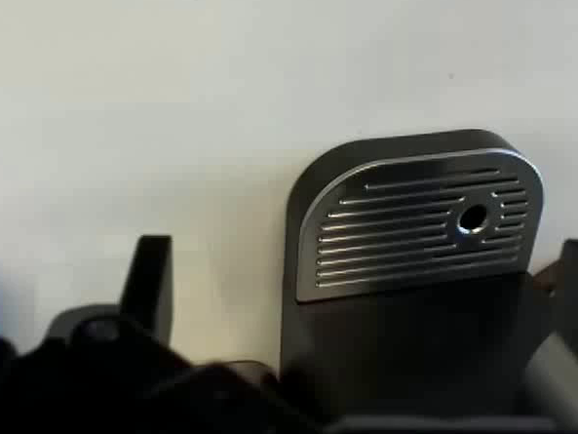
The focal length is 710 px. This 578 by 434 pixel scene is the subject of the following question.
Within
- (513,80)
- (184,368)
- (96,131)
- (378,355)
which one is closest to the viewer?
(184,368)

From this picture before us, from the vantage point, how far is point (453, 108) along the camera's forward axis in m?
0.557

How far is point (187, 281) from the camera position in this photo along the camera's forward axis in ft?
1.838

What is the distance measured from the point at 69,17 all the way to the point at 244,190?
0.587 feet

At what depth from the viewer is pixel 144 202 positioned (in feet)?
1.687

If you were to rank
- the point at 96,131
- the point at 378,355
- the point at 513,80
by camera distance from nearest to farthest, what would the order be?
the point at 96,131 → the point at 378,355 → the point at 513,80

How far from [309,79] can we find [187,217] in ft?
0.444

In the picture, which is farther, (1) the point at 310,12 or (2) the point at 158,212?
(2) the point at 158,212

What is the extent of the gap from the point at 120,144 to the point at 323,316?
0.657 ft

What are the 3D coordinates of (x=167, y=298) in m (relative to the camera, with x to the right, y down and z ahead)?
(-0.025, 0.017, 0.145)

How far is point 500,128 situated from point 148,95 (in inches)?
11.08

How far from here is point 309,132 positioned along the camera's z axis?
527mm

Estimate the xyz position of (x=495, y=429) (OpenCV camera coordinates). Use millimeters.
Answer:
(28, 29, 103)

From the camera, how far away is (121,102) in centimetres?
47.1

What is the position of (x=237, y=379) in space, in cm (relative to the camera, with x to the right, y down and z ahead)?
(-0.7, 2.2, 9.8)

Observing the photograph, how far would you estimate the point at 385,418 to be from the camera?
471mm

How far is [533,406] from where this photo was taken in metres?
0.419

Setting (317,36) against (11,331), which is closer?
(317,36)

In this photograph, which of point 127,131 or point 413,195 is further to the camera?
point 413,195

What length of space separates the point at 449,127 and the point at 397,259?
0.362 ft

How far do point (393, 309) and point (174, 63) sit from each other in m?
0.250

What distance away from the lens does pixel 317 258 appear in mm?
545

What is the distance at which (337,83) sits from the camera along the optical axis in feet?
1.683
